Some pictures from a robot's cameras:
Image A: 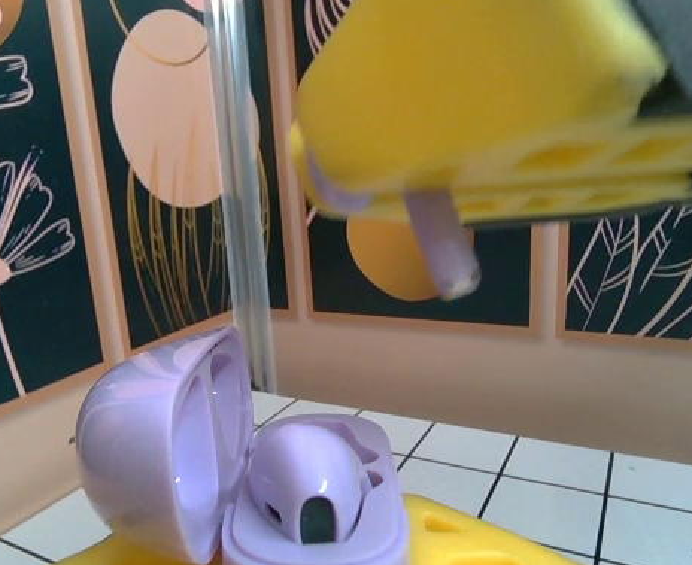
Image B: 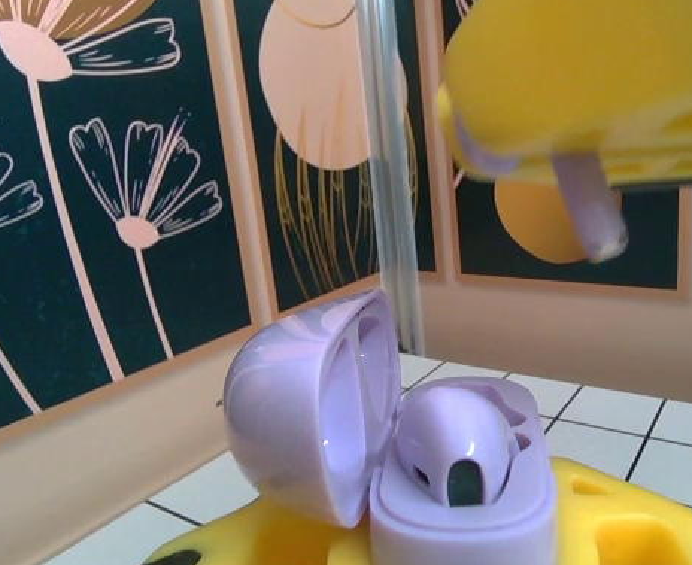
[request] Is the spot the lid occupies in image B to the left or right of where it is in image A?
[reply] right
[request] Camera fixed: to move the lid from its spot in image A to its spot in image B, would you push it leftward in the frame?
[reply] no
